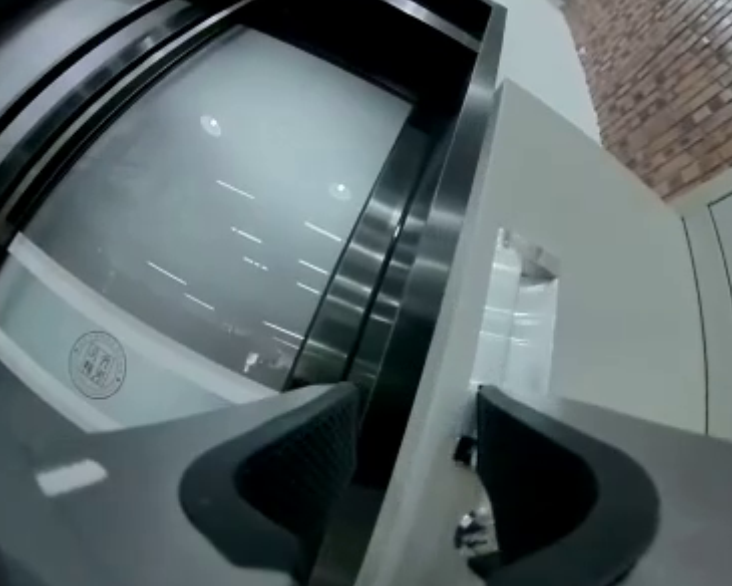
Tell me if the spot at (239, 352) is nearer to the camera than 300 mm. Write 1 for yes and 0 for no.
0

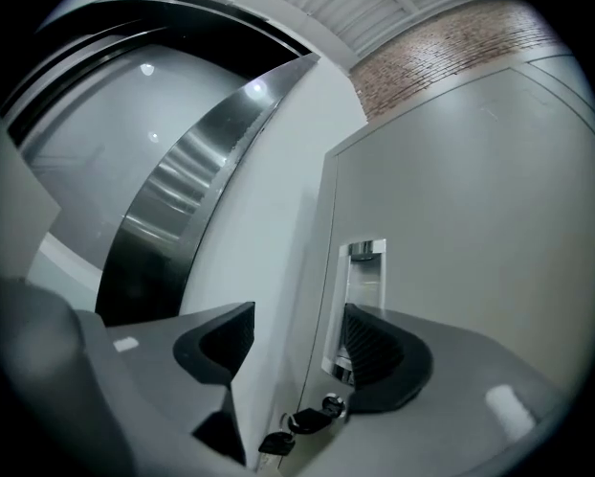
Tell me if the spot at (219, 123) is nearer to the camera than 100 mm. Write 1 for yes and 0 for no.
0

